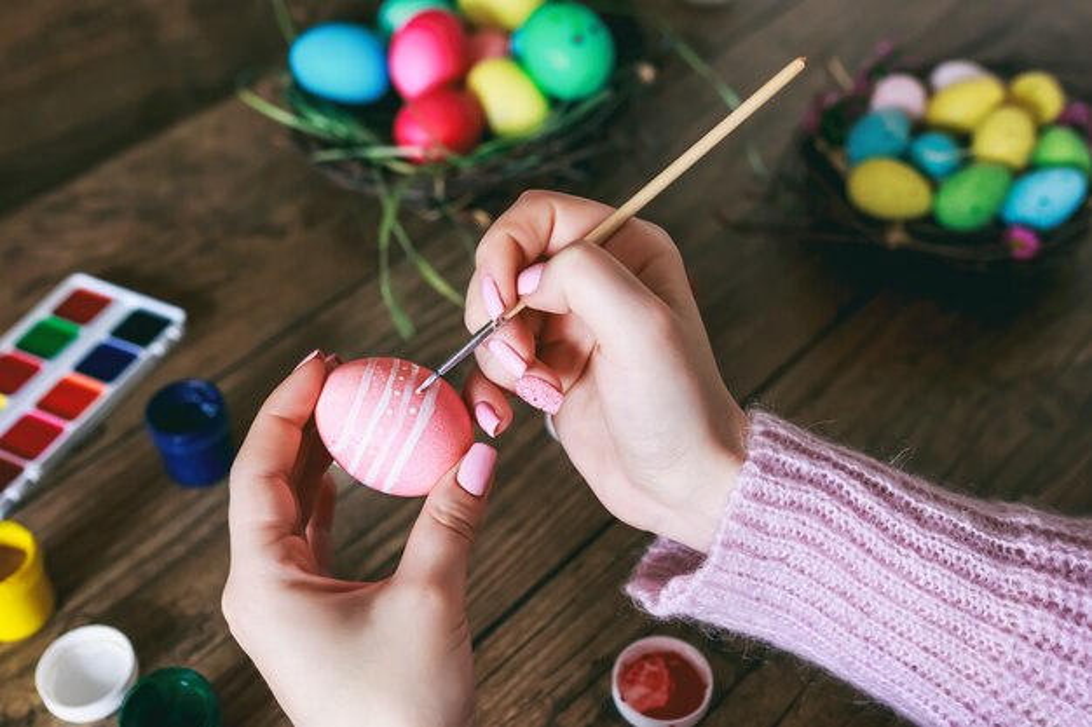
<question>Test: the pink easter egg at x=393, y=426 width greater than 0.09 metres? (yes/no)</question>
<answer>No.</answer>
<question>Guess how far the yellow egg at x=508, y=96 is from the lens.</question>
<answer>0.800 metres.</answer>
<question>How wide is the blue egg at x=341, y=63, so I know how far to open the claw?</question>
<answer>0.039 metres.</answer>
